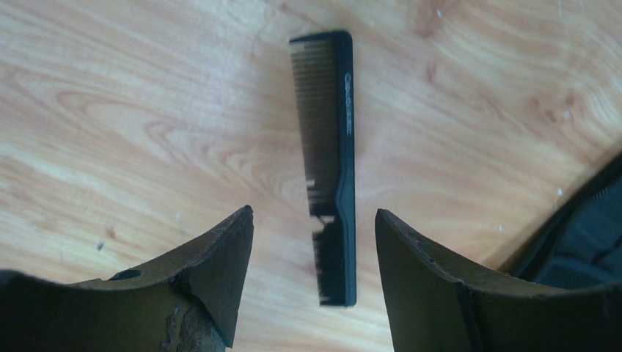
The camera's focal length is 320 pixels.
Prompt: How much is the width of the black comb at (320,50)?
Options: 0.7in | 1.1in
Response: 1.1in

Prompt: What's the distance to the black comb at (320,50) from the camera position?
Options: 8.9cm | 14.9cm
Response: 14.9cm

